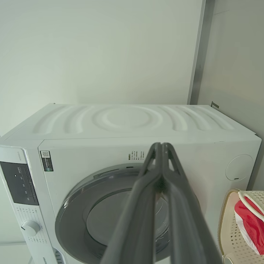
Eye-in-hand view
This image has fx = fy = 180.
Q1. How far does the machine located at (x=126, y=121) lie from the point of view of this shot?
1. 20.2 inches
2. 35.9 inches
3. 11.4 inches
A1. 1

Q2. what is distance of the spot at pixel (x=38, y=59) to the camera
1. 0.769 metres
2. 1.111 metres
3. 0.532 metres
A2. 1

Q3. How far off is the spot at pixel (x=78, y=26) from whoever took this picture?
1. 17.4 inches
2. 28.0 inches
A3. 2

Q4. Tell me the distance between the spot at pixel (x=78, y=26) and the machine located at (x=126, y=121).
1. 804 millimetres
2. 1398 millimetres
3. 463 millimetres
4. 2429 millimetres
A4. 3

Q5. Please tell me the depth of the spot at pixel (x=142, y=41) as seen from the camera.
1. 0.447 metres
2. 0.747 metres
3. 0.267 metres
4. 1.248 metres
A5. 2

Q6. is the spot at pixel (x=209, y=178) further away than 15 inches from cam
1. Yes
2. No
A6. 1

